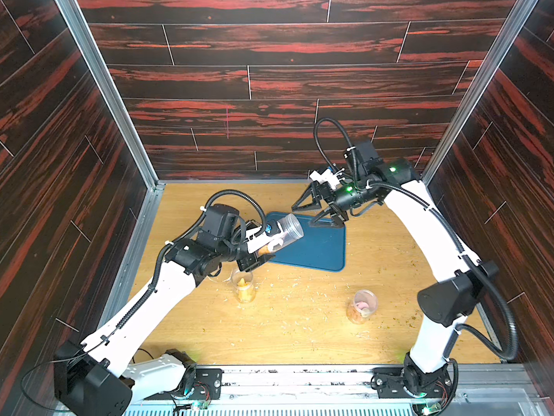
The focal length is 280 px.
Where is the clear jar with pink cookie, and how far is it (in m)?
(364, 306), 0.837 m
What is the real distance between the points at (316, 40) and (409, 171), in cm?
50.6
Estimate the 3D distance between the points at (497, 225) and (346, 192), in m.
0.553
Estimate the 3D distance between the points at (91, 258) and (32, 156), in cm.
33.9
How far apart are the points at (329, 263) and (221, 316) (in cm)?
38.9
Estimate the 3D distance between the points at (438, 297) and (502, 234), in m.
0.520
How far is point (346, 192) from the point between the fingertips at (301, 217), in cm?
13.4
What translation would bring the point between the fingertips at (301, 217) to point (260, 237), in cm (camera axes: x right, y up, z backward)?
-9.8, -4.1, 8.5
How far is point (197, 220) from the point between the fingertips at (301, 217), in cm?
26.0
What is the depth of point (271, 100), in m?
0.946
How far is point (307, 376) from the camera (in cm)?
78.0
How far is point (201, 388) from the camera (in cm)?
74.0
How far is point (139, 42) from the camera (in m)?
0.818
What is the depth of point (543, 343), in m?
0.714
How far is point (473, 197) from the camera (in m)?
0.953
